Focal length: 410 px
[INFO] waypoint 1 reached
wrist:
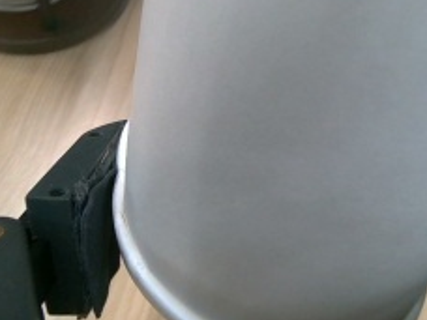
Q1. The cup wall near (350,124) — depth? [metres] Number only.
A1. 0.049

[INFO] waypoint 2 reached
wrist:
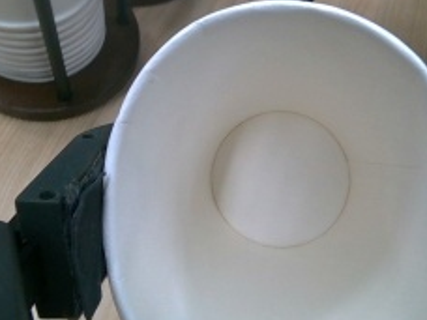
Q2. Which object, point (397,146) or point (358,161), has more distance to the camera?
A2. point (358,161)

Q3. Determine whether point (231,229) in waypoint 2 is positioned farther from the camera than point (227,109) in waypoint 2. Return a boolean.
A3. True

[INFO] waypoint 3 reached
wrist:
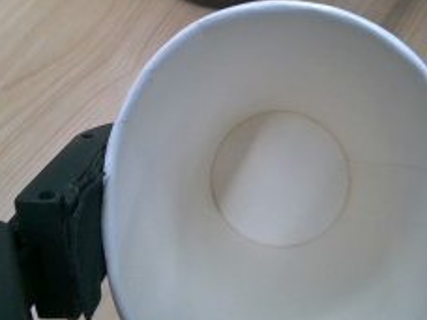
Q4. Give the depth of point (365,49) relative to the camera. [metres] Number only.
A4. 0.082

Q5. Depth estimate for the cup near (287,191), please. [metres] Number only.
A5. 0.143

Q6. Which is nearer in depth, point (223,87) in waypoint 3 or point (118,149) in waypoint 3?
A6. point (118,149) in waypoint 3

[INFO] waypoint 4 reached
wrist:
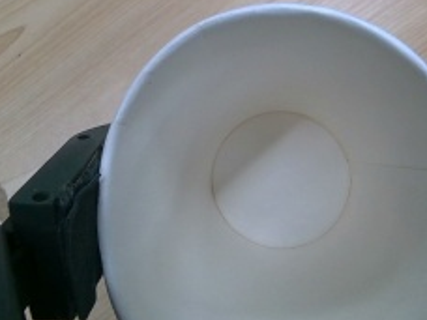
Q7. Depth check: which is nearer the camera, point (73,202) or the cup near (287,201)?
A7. point (73,202)

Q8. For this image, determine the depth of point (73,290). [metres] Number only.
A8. 0.074

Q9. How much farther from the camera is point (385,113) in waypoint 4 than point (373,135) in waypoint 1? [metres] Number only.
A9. 0.043

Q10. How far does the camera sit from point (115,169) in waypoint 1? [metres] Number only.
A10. 0.086

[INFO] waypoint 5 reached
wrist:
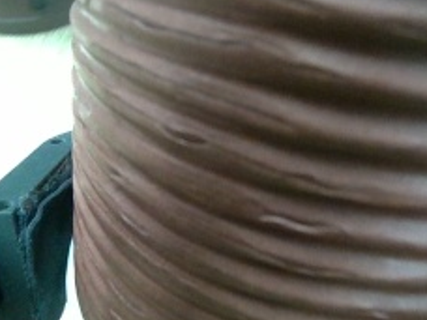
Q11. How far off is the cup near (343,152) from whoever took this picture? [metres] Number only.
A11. 0.046

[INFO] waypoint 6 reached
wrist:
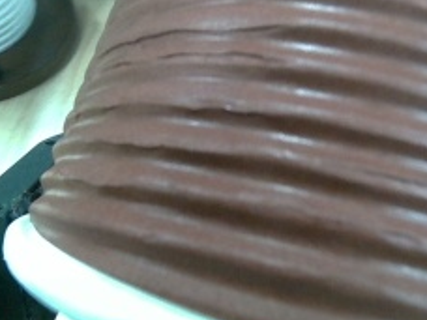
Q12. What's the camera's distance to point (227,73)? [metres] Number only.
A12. 0.060

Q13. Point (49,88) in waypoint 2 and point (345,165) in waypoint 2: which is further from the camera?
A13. point (49,88) in waypoint 2

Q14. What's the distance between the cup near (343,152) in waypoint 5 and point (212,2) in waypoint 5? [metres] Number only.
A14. 0.022

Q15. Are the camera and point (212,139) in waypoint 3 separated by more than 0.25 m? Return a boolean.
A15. False

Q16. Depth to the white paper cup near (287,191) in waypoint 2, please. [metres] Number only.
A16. 0.138

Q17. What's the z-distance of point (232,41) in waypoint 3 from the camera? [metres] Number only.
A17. 0.086

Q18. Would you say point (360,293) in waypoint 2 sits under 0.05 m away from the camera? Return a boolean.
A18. False

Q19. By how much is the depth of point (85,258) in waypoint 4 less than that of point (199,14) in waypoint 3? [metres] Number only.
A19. 0.172

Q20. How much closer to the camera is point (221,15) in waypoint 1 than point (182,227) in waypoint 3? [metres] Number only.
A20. 0.061

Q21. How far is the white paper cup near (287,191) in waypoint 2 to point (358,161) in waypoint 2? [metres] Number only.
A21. 0.027

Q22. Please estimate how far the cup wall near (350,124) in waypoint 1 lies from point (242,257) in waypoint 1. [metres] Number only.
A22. 0.028

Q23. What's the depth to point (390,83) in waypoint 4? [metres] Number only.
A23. 0.086

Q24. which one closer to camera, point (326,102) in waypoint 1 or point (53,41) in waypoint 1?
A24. point (326,102) in waypoint 1

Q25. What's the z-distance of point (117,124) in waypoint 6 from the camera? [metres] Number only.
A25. 0.066

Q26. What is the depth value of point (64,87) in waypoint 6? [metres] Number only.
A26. 0.225

